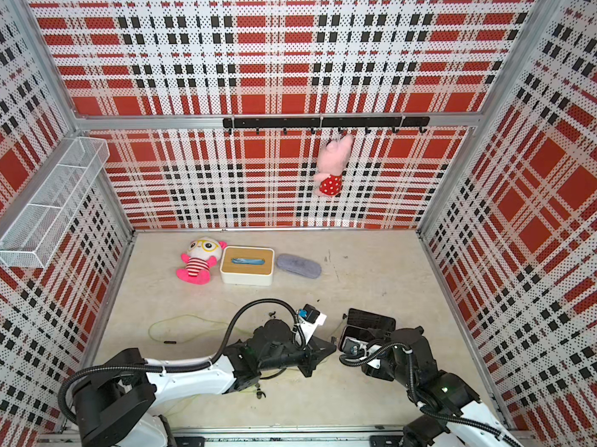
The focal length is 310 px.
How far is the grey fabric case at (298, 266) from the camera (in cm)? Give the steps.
Actual span ~ 15.8 cm
Endpoints: (276, 260), (320, 272)
Apparent span = sqrt((320 - 276)**2 + (272 - 260)**2) = 46 px
Depth = focal length * actual span / apparent span = 310 * 15.8 / 46 = 106.5 cm
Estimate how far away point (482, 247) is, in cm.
95.0
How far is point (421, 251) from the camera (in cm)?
117.1
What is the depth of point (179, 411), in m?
0.820
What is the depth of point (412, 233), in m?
1.235
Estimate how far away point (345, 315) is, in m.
0.993
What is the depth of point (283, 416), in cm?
80.4
